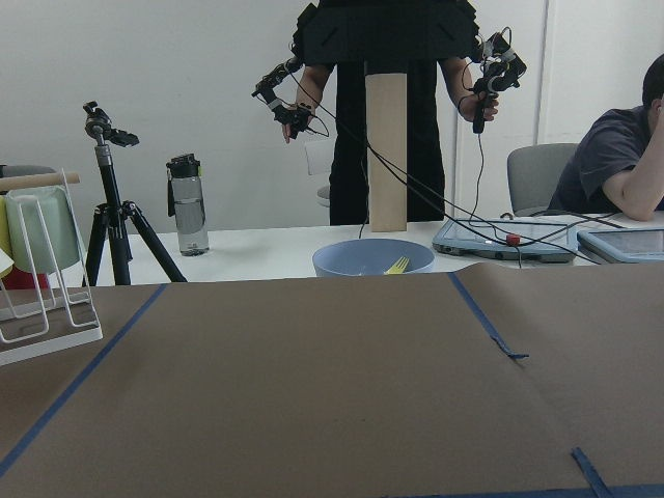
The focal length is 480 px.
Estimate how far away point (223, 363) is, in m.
0.466
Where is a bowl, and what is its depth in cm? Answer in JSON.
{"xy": [358, 256], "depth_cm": 85.2}
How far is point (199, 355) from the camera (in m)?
0.483
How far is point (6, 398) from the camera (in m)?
0.422
